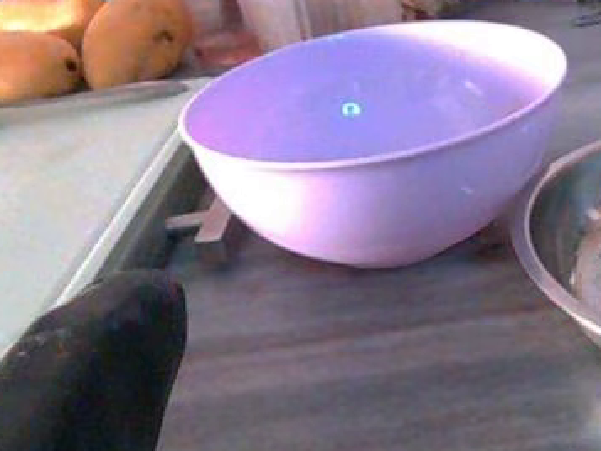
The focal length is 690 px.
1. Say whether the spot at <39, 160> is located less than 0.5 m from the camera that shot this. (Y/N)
Y
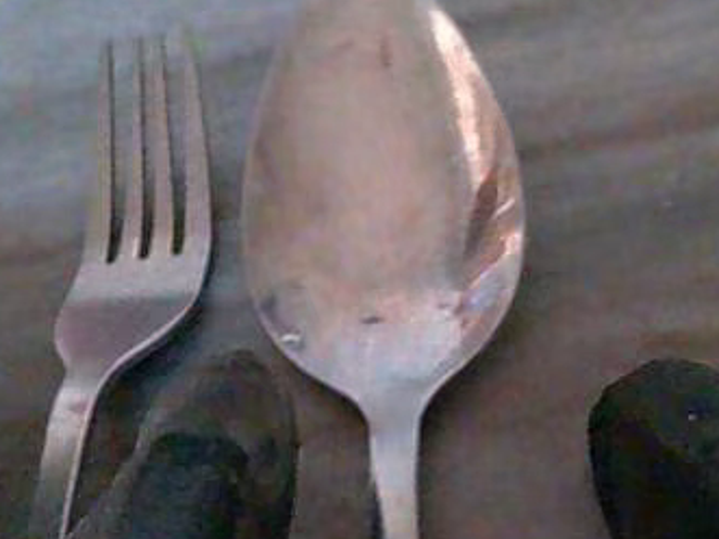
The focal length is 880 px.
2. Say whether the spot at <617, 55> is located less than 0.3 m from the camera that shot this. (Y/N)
Y
